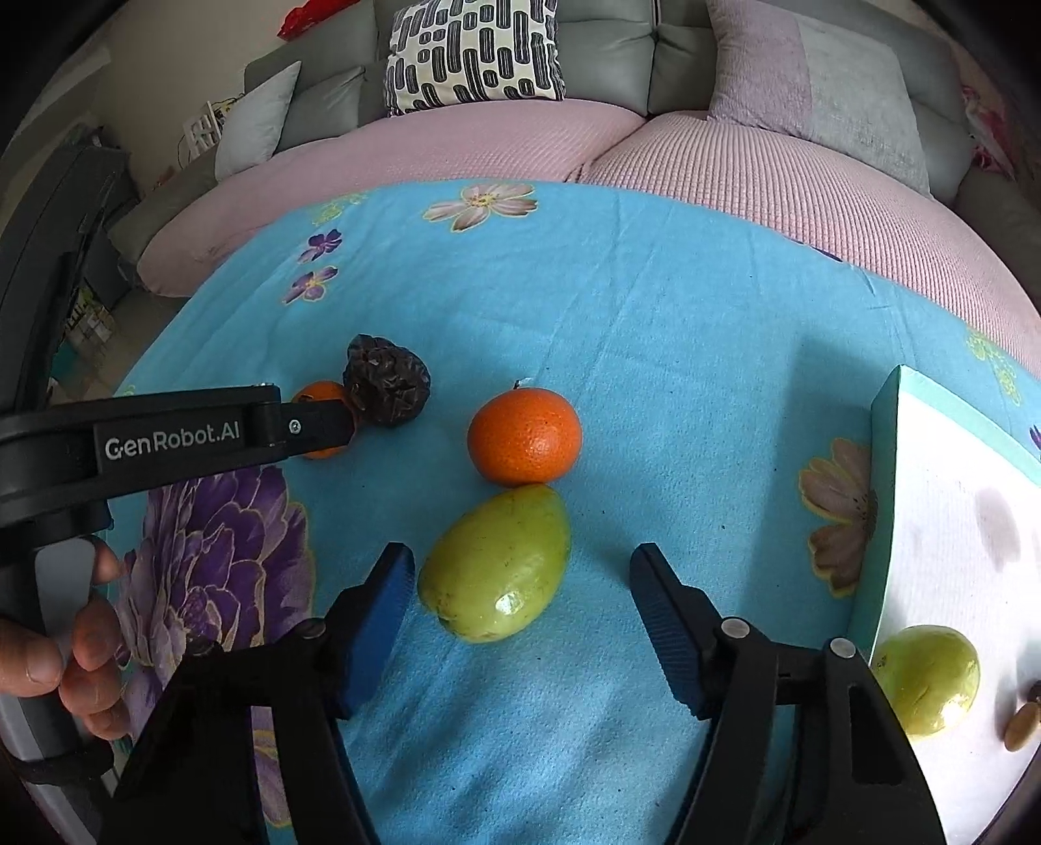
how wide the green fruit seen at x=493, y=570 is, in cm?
~3.5 centimeters.
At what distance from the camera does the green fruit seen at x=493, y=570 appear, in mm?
~100 millimeters.
